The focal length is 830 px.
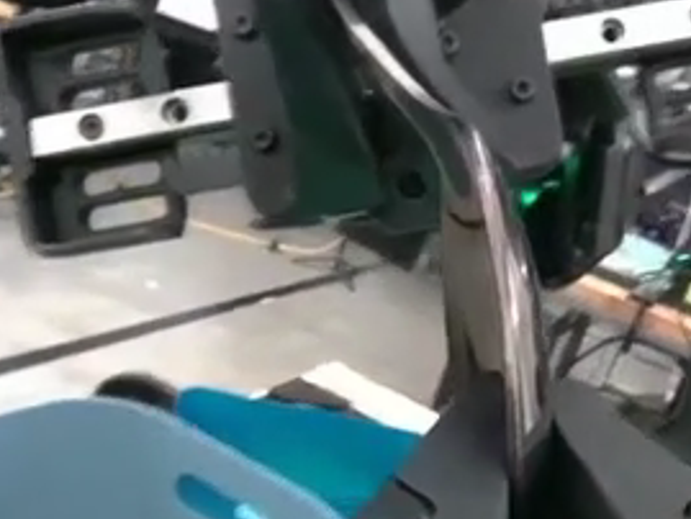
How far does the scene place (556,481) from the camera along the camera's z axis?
0.279 feet

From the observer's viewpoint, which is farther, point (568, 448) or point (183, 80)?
point (183, 80)

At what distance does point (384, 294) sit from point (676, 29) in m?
3.918

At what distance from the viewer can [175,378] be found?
8.636 ft

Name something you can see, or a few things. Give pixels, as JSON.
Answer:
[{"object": "dark metal spoon", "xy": [479, 291]}]

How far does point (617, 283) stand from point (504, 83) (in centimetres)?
190.1

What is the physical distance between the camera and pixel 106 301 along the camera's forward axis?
3045mm

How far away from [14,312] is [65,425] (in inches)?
96.96

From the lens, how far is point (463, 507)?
0.069 m

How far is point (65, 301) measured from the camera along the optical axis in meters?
2.945

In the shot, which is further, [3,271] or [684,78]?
[3,271]

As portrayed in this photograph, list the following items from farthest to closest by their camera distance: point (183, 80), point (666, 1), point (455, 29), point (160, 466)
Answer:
point (160, 466), point (183, 80), point (666, 1), point (455, 29)

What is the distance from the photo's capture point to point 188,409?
63.1 cm

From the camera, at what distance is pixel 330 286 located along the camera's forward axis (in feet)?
13.059

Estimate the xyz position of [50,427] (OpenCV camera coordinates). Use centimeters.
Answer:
(-14.7, 8.5, 43.9)

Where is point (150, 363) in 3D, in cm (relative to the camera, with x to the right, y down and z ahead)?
(-59.8, 32.5, 268.2)

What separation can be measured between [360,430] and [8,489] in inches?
11.47

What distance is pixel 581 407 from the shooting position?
0.304 ft
